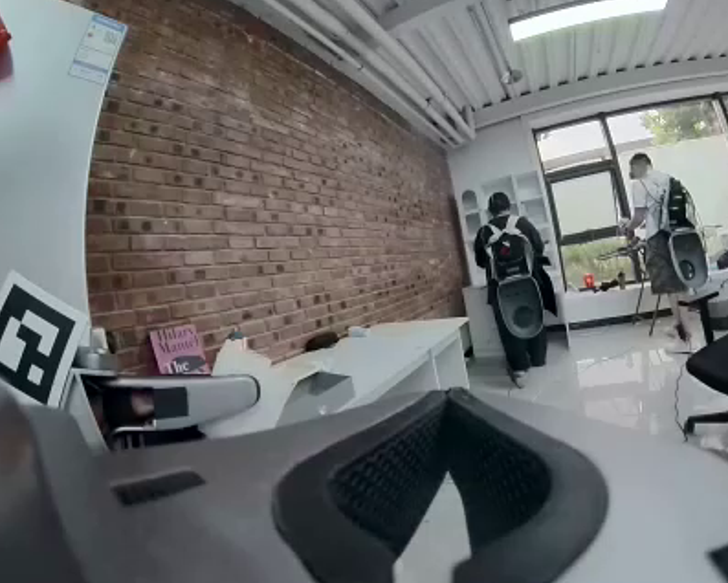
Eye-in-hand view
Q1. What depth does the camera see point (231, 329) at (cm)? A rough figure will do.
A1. That's 110 centimeters.

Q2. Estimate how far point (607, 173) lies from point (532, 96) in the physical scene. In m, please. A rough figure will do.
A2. approx 1.34 meters

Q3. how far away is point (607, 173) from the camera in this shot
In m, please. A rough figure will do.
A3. 2.24 meters or so.

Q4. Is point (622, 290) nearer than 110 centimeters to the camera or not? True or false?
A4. False

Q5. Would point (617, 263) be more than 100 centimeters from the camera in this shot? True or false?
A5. True

